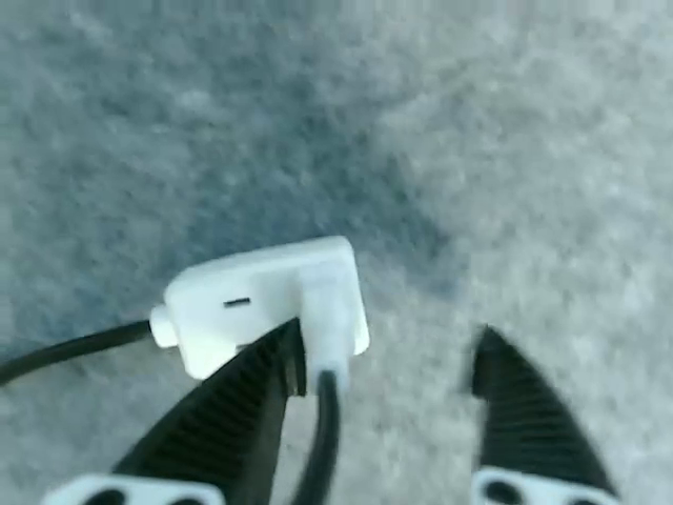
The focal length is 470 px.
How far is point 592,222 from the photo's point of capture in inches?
5.21

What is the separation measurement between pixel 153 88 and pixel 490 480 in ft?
0.41

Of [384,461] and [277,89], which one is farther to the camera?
[384,461]

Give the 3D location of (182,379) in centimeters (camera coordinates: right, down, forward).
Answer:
(-5.1, 3.9, 14.7)

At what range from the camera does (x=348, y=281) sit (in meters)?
0.13

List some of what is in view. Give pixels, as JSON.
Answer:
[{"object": "white socket block", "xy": [247, 300]}]

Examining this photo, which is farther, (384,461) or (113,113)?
(384,461)

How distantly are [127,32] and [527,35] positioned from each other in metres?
0.10

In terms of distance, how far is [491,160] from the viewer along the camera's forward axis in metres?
0.13

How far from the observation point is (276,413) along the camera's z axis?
0.341 ft

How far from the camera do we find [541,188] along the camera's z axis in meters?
0.13

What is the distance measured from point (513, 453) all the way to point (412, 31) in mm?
102

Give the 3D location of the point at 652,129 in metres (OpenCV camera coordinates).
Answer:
(0.080, -0.033, 0.126)

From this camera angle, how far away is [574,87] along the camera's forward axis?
12.5 cm

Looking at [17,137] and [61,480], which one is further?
[61,480]

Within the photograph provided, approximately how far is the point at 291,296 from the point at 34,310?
83 mm

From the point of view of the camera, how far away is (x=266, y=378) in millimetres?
104

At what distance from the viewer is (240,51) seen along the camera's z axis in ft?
0.42
